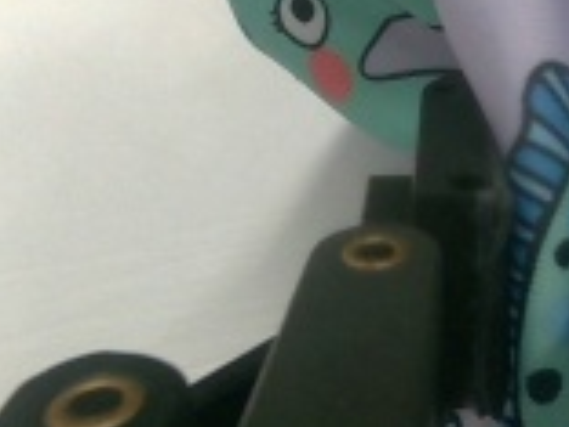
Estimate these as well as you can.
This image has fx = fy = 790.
(1) Of the spot at (311, 162) and the spot at (319, 333), which lies nearer to the camera?
Solution: The spot at (319, 333).
(2) What's the spatial distance between the spot at (151, 322) and the spot at (311, 162)?
Solution: 54 mm.
(3) The spot at (344, 388) from the spot at (67, 140), distance?
Solution: 165 mm.
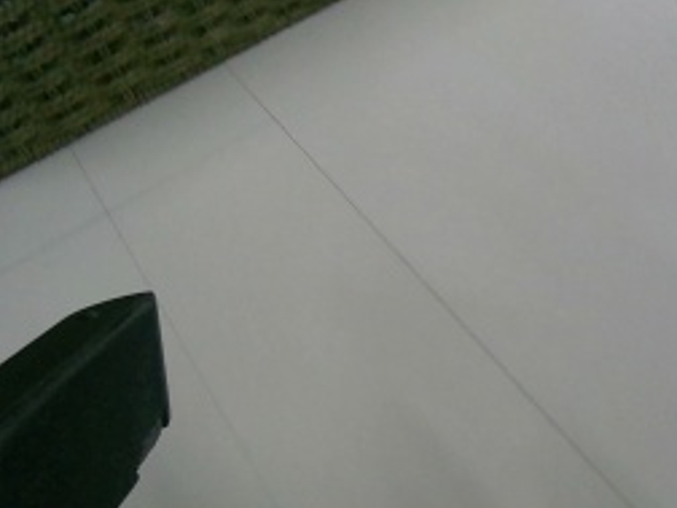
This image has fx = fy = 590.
(4) Of the spot at (243, 493) and the spot at (608, 143), which lies nearer to the camera?
Solution: The spot at (243, 493).
(5) What's the spatial distance between the spot at (119, 81) and the spot at (243, 493)?
Solution: 213 mm.
(6) The spot at (509, 307) from the spot at (570, 348), distance?
Solution: 27 mm.
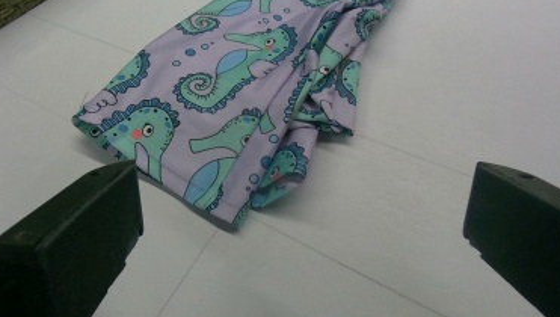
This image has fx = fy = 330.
(7) Of the spot at (124, 290) and the spot at (257, 65), which lies nearer to the camera?
Solution: The spot at (124, 290).
(8) What's the spatial distance between the spot at (257, 65) and the spot at (215, 145)?
Solution: 78 mm.
(9) The spot at (124, 290) from the spot at (367, 144), distance?
Solution: 185 mm.
